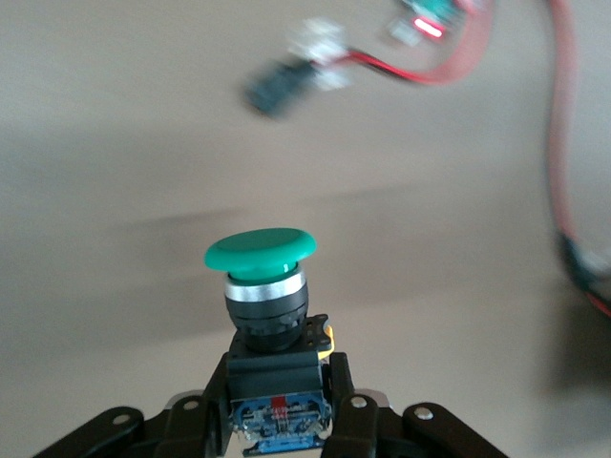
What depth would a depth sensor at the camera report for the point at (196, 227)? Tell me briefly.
The point at (196, 227) sits 216mm from the camera.
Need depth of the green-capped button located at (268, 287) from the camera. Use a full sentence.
The green-capped button located at (268, 287) lies at roughly 121mm from the camera.
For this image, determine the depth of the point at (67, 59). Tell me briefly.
The point at (67, 59) lies at roughly 179mm from the camera.
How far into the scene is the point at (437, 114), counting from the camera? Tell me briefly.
The depth of the point at (437, 114) is 217mm.
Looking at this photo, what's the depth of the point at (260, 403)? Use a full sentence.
Seen from the camera, the point at (260, 403) lies at a depth of 128mm.
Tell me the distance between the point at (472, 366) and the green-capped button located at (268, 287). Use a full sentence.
Taking depth into account, the point at (472, 366) and the green-capped button located at (268, 287) are 233mm apart.
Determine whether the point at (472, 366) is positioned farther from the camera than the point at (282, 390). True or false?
true
